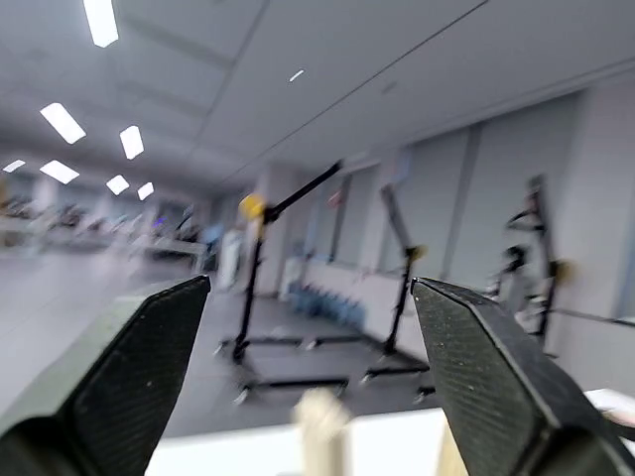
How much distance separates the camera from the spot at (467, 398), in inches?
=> 2.6
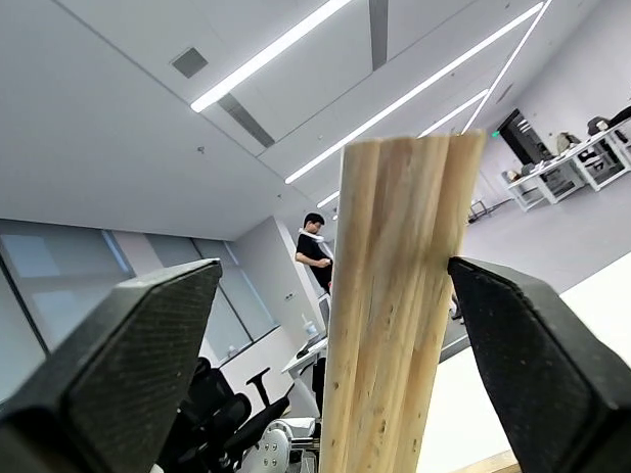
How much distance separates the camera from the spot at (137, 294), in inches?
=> 2.6
